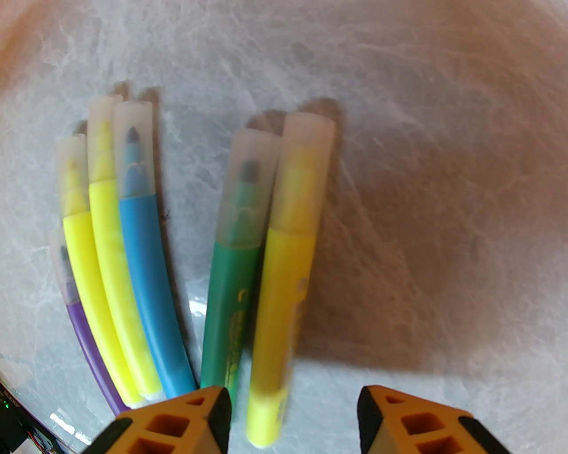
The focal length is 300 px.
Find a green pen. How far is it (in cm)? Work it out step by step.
Location: (230, 301)
Opposite edges: (211, 262), (258, 269)
Span in the image = √((258 - 211)² + (269 - 262)²) = 48 px
True span ≈ 1.5 cm
Depth = focal length · true span / span in the image = 300 · 1.5 / 48 = 9.4 cm
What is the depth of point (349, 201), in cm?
9.4
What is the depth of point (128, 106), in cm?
9.1
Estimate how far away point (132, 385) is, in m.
0.113
